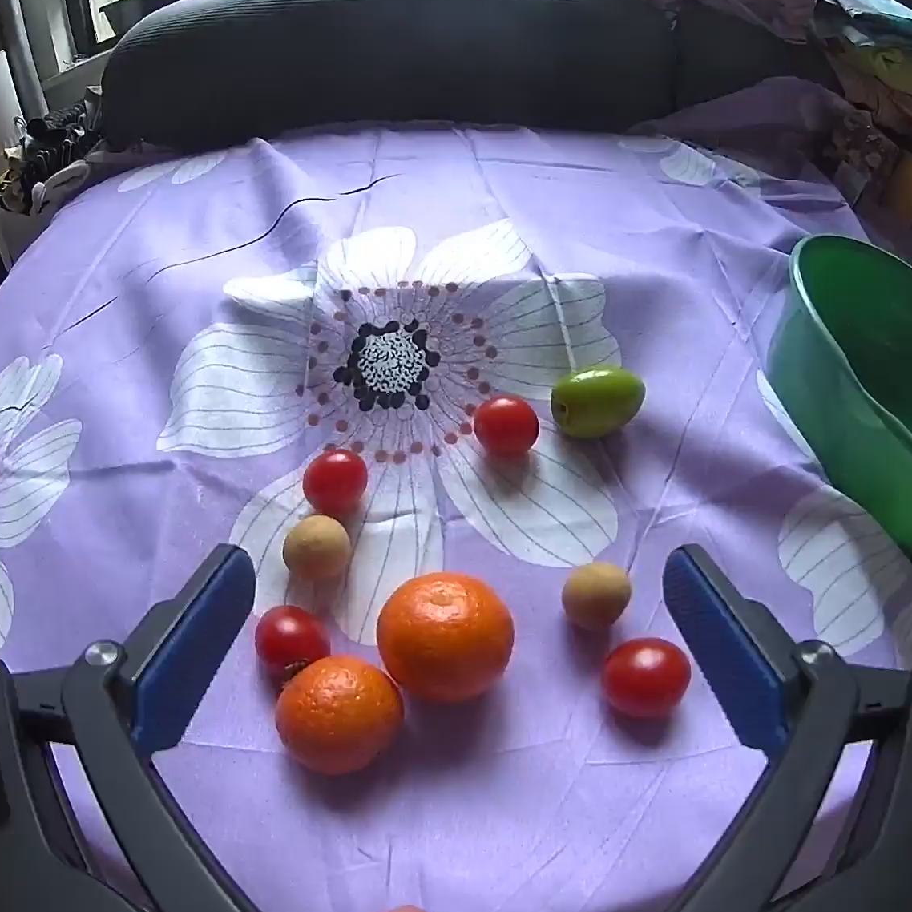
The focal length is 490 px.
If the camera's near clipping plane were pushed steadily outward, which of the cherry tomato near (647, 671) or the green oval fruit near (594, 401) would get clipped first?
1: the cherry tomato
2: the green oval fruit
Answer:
1
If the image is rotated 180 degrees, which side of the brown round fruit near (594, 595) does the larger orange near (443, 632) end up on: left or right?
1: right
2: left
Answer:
1
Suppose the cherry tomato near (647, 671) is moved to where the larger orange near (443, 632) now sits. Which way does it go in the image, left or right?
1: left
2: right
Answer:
1
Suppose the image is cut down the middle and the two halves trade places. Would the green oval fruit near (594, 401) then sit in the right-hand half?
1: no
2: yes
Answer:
1
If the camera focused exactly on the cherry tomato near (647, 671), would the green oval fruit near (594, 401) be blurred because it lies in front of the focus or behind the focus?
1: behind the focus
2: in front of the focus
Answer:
1
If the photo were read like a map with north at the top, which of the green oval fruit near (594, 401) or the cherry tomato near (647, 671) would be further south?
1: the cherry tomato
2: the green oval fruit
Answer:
1
